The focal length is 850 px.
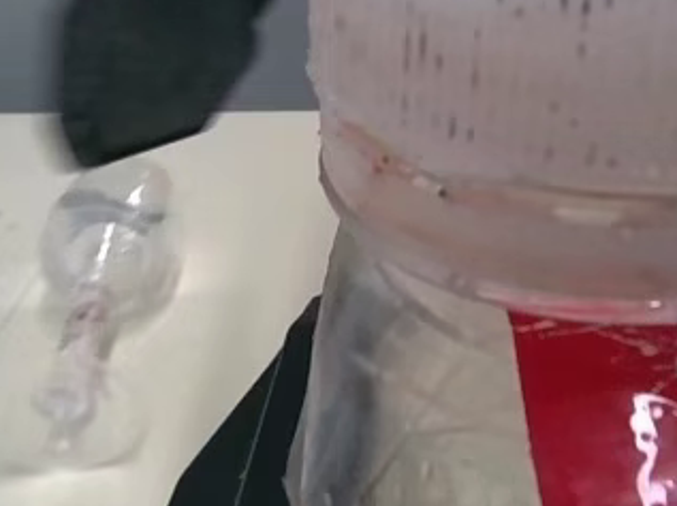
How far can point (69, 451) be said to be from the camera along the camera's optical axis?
14.91 inches

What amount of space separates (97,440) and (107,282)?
7.3 cm

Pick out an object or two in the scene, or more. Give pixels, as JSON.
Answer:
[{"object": "wine glass", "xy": [101, 317]}]

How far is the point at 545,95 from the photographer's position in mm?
58

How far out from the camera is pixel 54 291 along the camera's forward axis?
428 millimetres

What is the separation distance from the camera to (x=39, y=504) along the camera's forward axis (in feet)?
1.171

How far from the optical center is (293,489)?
0.067 m

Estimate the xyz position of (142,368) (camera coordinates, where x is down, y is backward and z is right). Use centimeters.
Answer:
(5.4, -41.9, -9.1)

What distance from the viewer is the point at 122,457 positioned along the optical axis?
0.374 m

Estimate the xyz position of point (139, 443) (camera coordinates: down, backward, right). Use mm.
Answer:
(81, -380, -83)

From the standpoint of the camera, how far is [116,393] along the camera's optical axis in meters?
0.406

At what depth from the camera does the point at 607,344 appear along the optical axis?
0.192ft
